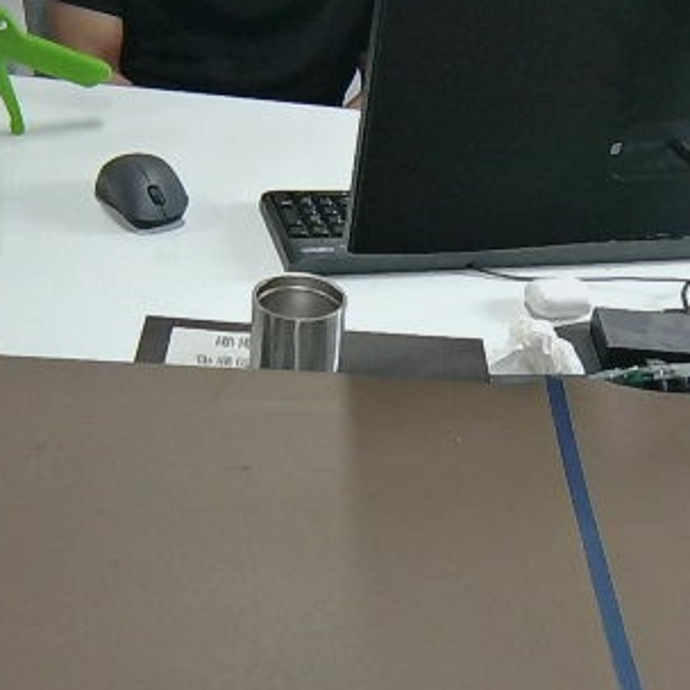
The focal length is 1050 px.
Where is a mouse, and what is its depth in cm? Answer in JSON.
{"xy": [139, 182], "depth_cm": 93.3}
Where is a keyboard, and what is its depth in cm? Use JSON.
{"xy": [305, 221], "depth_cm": 94.2}
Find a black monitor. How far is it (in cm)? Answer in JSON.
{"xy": [573, 10], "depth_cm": 60.6}
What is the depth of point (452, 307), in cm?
89.5
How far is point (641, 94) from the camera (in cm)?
66.5
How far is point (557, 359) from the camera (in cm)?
79.3
